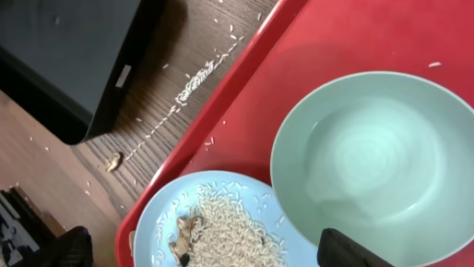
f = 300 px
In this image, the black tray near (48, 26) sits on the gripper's left.
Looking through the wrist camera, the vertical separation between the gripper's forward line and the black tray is 4.0 cm up.
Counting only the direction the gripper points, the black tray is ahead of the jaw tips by 29.0 cm.
